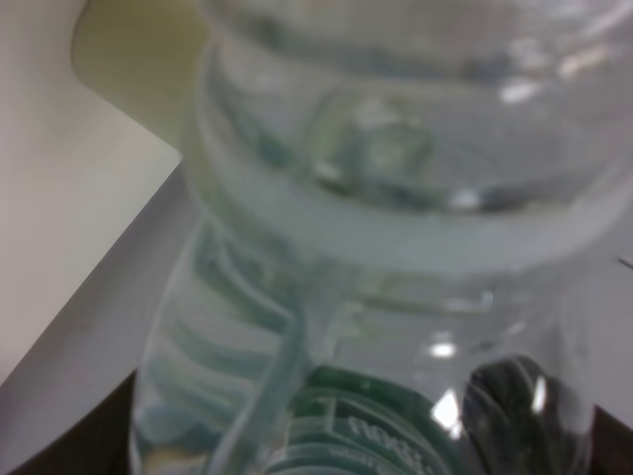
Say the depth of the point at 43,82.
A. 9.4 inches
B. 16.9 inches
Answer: A
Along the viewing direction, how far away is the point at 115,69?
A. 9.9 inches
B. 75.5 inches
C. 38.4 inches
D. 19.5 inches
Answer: A
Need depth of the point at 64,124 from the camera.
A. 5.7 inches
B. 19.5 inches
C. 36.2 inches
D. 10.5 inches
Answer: D
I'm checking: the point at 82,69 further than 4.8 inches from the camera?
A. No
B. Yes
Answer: B
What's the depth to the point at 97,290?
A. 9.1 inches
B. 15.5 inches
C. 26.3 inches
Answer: B
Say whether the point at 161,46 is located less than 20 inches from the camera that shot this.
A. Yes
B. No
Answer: A
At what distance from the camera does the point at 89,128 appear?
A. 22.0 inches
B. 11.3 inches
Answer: B
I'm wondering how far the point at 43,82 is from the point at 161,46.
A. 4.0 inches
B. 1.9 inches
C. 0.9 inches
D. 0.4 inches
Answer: B
